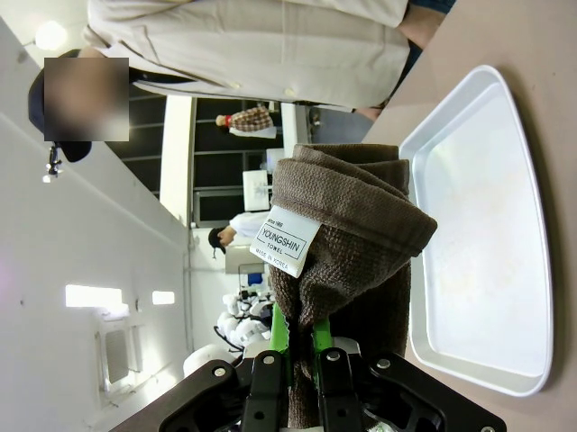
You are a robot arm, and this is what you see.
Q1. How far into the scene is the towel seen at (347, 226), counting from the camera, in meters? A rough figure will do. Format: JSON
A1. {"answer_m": 0.11}

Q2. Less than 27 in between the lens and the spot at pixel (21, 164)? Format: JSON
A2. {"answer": false}

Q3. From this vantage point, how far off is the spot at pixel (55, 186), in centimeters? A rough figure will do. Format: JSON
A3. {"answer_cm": 202}

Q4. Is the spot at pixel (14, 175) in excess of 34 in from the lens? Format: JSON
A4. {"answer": true}

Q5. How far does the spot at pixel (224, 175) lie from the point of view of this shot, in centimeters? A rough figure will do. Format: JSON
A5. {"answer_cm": 532}

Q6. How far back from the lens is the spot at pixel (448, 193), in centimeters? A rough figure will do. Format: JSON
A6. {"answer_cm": 43}

